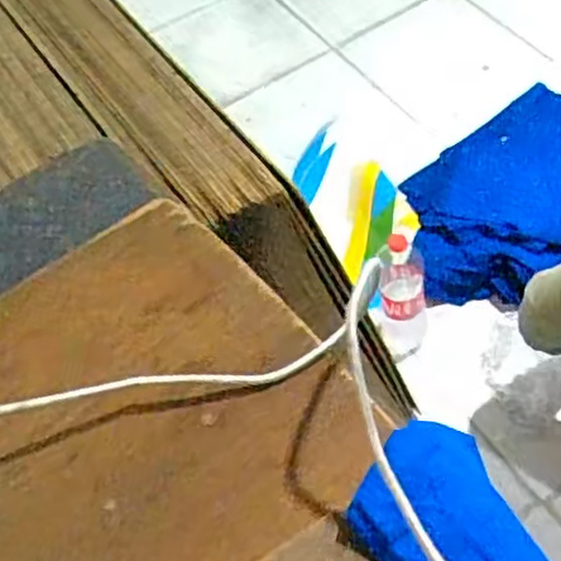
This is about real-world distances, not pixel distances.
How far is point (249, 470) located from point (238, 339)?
10.4 cm

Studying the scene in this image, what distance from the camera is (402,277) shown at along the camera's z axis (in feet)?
4.462

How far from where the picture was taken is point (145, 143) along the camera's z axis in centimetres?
77.6

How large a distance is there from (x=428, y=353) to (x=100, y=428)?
93.6 centimetres

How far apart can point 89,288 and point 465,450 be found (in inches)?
13.16

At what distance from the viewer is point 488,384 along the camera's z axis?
1.400 m

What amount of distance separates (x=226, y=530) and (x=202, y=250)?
0.749ft

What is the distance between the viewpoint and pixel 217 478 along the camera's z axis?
22.68 inches

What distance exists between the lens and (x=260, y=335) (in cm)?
62.1

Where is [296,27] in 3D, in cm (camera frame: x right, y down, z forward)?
(4.7, -69.6, 206.4)

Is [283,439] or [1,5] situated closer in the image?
[283,439]

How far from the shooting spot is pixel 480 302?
1.481 metres

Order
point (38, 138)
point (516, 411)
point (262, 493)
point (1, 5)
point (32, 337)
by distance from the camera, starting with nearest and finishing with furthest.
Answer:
point (262, 493) < point (32, 337) < point (38, 138) < point (1, 5) < point (516, 411)

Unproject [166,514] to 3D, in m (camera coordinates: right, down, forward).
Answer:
(-0.076, 0.164, 0.572)

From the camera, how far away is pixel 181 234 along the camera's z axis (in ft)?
2.207

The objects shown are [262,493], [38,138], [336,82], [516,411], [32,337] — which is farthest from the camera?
[336,82]

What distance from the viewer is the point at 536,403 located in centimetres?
135.8

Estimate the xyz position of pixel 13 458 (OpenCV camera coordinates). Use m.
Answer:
(-0.193, 0.130, 0.617)

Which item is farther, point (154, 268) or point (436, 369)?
point (436, 369)

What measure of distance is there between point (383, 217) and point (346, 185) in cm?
19.1

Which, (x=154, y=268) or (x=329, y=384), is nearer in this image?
(x=329, y=384)

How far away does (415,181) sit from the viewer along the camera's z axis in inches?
65.51

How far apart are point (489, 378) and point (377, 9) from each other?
3.801 feet
